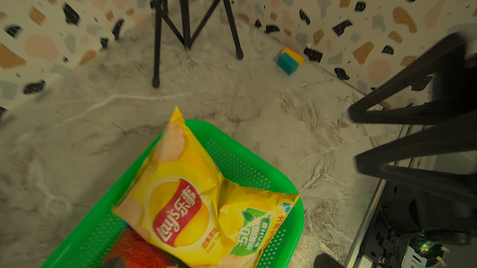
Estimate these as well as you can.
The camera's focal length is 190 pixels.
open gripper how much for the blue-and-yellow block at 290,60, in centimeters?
5.8 cm
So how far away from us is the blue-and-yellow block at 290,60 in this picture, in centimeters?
49.9 cm
